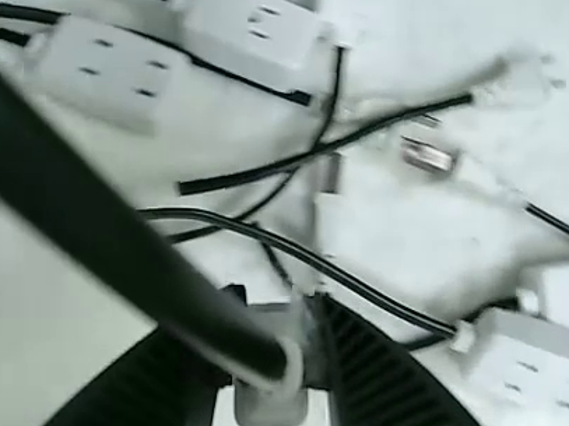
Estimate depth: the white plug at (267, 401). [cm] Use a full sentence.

The white plug at (267, 401) lies at roughly 11.3 cm from the camera.

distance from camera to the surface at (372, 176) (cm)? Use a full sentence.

Relative to the camera, the surface at (372, 176) sits at a depth of 25.9 cm.

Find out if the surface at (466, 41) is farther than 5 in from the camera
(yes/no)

yes

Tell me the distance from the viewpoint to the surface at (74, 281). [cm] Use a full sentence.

The surface at (74, 281) lies at roughly 23.3 cm from the camera.

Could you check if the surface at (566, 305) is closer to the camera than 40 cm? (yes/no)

yes

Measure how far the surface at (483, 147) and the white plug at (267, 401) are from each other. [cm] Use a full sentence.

The real-world distance between the surface at (483, 147) and the white plug at (267, 401) is approximately 19.0 cm.

